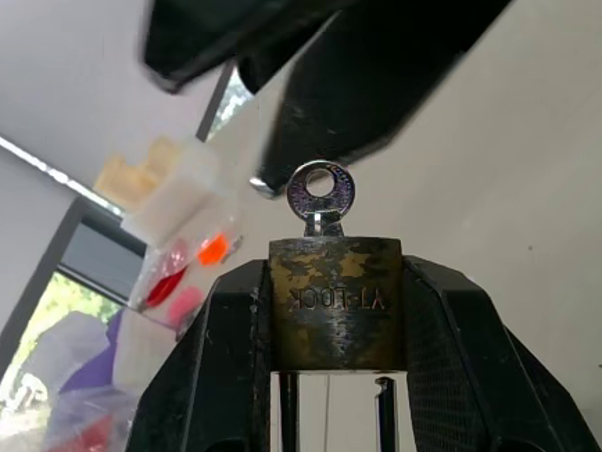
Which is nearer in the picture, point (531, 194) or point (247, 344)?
point (247, 344)

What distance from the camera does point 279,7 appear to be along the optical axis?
73 mm

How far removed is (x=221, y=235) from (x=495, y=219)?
0.319m

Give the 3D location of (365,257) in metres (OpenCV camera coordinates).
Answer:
(0.011, 0.005, 0.094)

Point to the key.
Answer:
(319,196)

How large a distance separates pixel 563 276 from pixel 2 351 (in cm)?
68.5

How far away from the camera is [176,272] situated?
54.3cm

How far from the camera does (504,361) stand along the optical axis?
66 mm

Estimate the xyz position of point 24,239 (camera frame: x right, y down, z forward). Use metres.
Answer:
(-0.414, 0.020, 0.802)

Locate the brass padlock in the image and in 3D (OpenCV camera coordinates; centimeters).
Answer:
[336,309], at (0.6, 1.4, 9.1)

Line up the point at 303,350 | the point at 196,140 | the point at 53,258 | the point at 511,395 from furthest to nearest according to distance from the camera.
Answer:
the point at 53,258
the point at 196,140
the point at 303,350
the point at 511,395

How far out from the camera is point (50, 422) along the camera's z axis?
0.351 m

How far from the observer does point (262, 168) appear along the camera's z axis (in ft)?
0.360

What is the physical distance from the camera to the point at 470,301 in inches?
2.92

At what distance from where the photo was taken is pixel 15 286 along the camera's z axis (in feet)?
2.468

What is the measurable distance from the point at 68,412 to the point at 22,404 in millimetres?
74

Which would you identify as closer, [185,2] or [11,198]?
[185,2]

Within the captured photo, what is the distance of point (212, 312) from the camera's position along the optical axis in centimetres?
7.4

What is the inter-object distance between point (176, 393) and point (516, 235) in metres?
0.215
